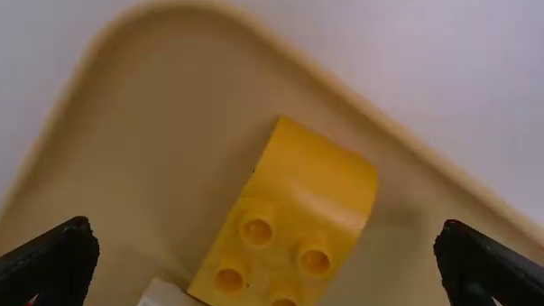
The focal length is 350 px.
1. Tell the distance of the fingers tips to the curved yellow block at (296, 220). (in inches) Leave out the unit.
0.5
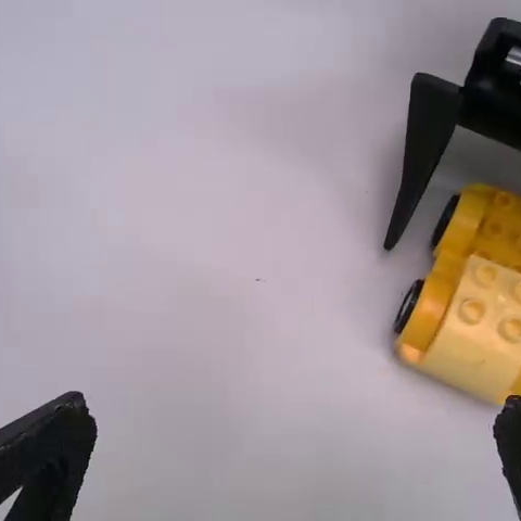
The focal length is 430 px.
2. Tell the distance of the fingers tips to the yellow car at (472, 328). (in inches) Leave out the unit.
3.8
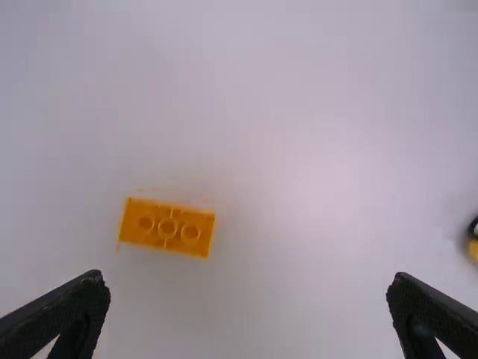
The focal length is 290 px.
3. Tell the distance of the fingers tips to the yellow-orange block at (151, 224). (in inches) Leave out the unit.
4.8
